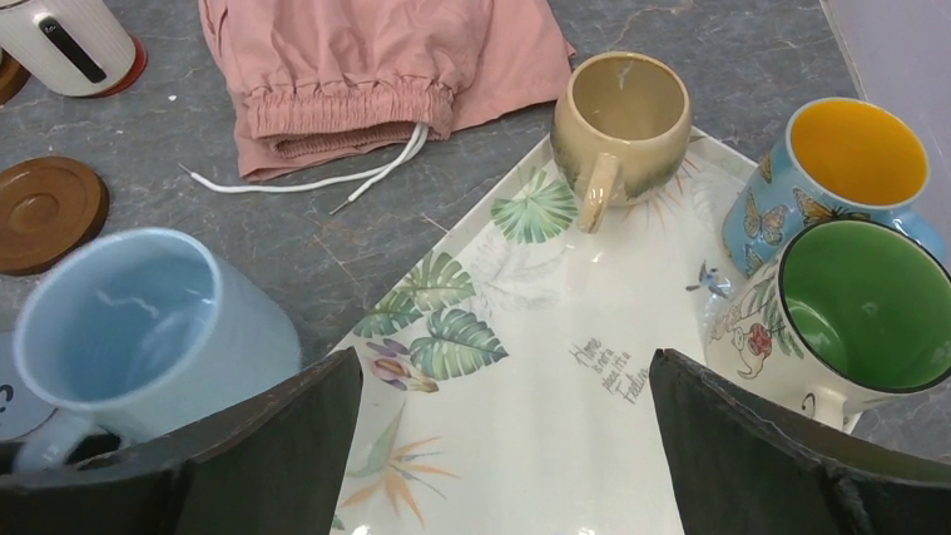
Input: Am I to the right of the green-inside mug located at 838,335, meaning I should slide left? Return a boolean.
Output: False
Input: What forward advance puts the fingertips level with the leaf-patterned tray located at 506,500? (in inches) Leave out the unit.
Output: 1.5
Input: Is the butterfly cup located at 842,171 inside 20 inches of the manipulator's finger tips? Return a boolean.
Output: True
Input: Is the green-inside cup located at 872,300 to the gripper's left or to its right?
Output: right
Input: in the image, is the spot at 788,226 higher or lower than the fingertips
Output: Higher
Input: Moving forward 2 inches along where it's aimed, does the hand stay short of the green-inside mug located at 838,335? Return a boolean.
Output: True
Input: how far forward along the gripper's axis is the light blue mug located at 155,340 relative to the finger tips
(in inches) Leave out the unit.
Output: 3.6
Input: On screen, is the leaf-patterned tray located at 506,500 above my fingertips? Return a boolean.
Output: False
